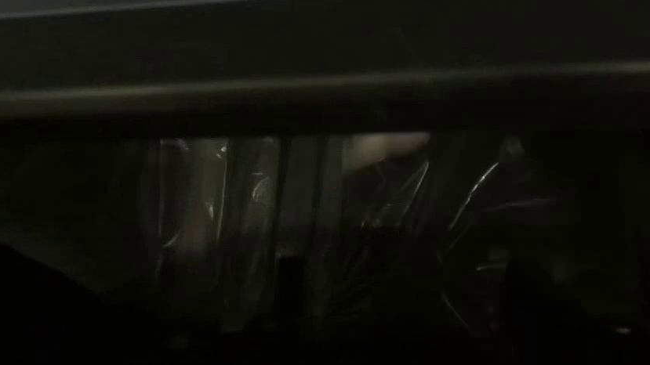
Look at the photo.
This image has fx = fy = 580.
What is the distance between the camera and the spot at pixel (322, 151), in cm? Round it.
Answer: 51 centimetres
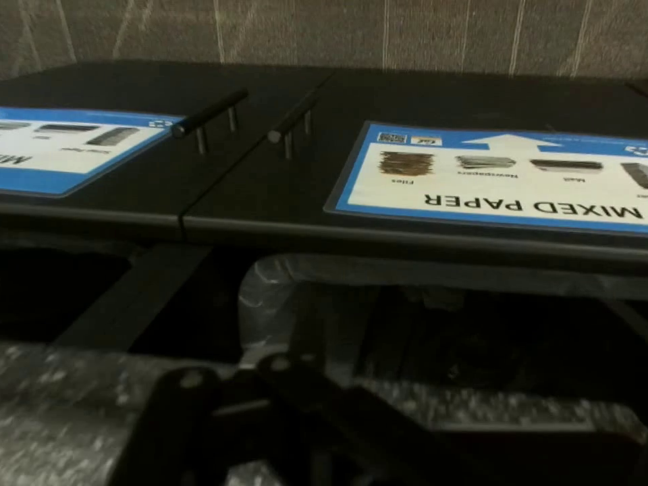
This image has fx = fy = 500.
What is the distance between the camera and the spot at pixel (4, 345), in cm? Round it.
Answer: 20 centimetres
